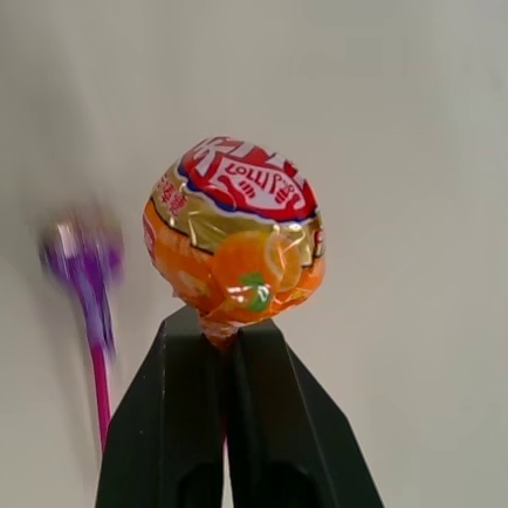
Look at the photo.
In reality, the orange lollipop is 28 mm wide.
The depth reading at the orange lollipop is 67 mm.
